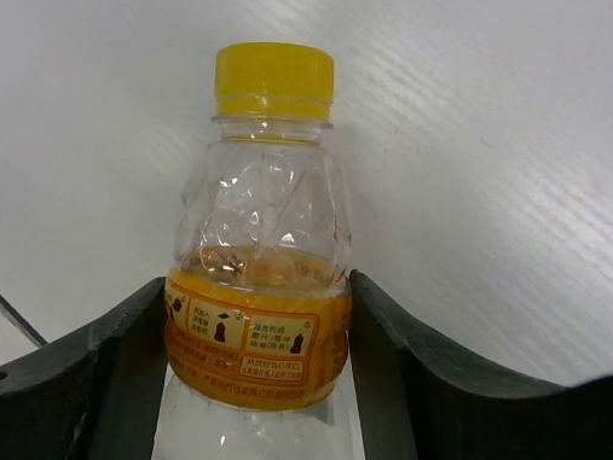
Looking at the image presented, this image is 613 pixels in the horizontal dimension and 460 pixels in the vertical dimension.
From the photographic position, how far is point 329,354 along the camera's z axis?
0.116m

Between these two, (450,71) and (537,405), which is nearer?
(537,405)

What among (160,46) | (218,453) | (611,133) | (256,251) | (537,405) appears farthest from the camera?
(160,46)

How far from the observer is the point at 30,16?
222 mm

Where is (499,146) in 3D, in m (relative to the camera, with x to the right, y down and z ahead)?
(0.075, -0.033, 0.190)

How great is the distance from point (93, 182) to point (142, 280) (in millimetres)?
54

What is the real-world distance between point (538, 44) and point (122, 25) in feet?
0.581

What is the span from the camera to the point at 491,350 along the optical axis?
20.0cm

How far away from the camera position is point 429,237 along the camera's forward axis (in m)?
0.199

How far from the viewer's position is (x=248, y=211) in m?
0.114

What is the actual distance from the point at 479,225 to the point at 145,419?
0.143 metres

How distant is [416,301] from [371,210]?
0.042m

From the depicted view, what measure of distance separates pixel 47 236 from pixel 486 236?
0.683ft

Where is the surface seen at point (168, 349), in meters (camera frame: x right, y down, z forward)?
(-0.036, 0.031, 0.121)

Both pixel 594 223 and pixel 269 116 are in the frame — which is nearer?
pixel 269 116

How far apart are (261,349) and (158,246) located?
0.134 metres

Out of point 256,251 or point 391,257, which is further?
point 391,257

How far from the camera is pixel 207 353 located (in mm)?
108

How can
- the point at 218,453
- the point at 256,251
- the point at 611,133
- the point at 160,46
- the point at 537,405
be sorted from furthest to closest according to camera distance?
the point at 160,46, the point at 611,133, the point at 218,453, the point at 256,251, the point at 537,405

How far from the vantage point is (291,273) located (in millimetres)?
113

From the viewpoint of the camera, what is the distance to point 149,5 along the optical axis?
0.692 ft

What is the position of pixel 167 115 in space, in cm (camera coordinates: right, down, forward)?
(-6.4, -5.3, 21.5)

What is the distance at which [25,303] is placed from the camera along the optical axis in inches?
9.58
